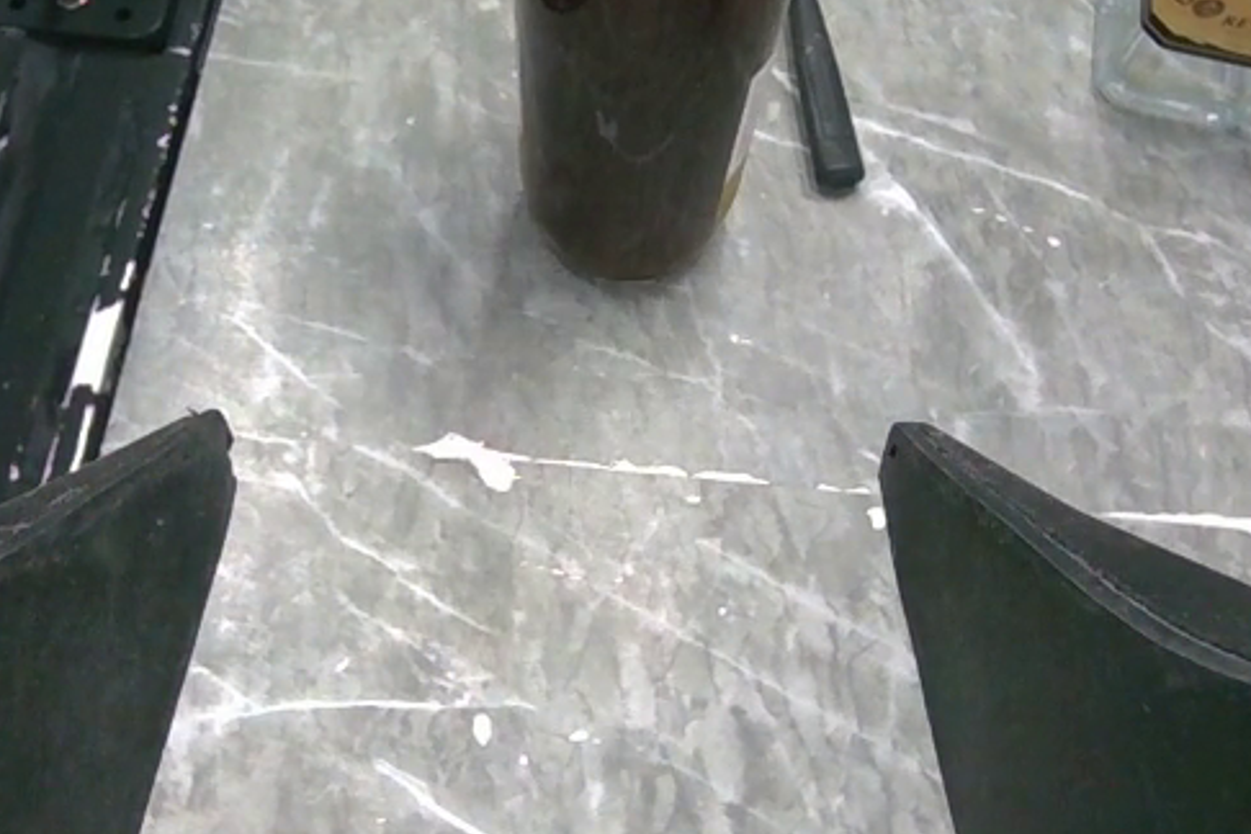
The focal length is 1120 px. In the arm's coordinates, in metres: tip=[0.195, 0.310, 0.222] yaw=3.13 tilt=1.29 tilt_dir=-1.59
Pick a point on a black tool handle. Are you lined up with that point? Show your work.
Black tool handle: pixel (827, 122)
Spot straight below the gripper: (538, 654)
Offset right in the image: about 0.102 m
Offset up in the image: about 0.188 m
Image right, in the arm's axes = (cos(yaw), sin(yaw)) = (cos(3.13), sin(3.13)) = (-1.000, 0.012)
Image up, in the arm's axes = (-sin(yaw), cos(yaw)) = (-0.012, -1.000)
Move = offset right * image right + offset up * image up = 0.102 * (-1.000, 0.012) + 0.188 * (-0.012, -1.000) = (-0.104, -0.187) m
Target = tip + move = (0.195, 0.310) + (-0.104, -0.187) = (0.091, 0.123) m
Length of the move = sqrt((-0.104)^2 + (-0.187)^2) = 0.214 m
Lined up (within 0.02 m)? 0.214 >= 0.02, so no
